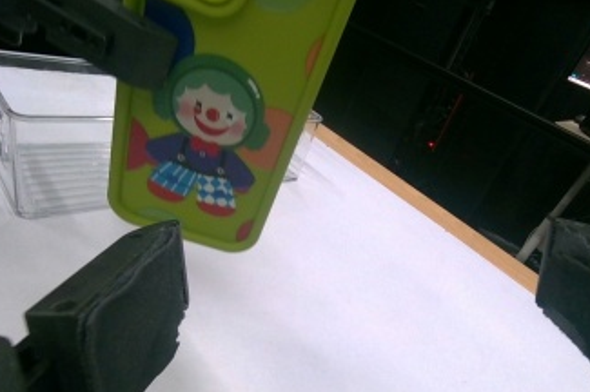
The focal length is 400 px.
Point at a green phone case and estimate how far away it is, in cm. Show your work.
Position in the image: (207, 133)
Opposite edges: (117, 107), (303, 122)
Size in pixels = √((303 - 117)² + (122 - 107)²) = 187 px
True size ≈ 7.5 cm
Distance = focal length · true size / size in pixels = 400 · 7.5 / 187 = 16.0 cm
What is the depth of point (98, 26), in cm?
13.5
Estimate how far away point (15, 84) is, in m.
0.285
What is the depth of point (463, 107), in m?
1.836
